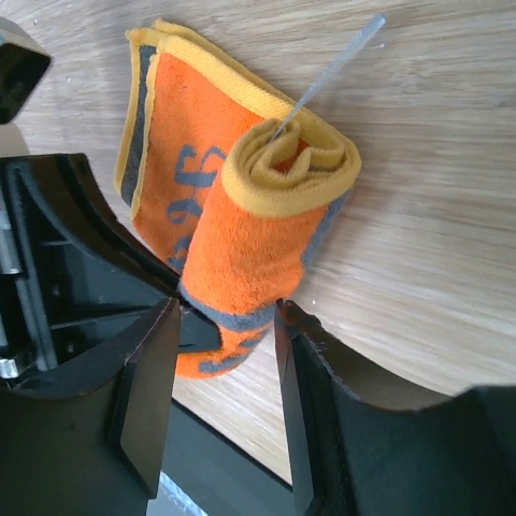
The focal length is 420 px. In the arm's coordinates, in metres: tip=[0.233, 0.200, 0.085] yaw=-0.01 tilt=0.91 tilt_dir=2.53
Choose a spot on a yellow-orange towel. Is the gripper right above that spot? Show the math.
Yellow-orange towel: pixel (235, 206)
Going straight down, the gripper lands at: (293, 276)
Gap right in the image ≈ -0.012 m
Gap up in the image ≈ 0.032 m
Image right, in the arm's axes = (cos(yaw), sin(yaw)) = (cos(-0.01), sin(-0.01)) = (1.000, -0.010)
Image up, in the arm's axes = (-sin(yaw), cos(yaw)) = (0.010, 1.000)
Move = gap right · image right + gap up · image up = -0.012 · (1.000, -0.010) + 0.032 · (0.010, 1.000) = (-0.012, 0.032) m
Target = tip + move = (0.233, 0.200) + (-0.012, 0.032) = (0.221, 0.232) m
Distance to move = √((-0.012)² + 0.032²) = 0.034 m
Lined up (within 0.02 m)? 0.034 ≥ 0.02, so no
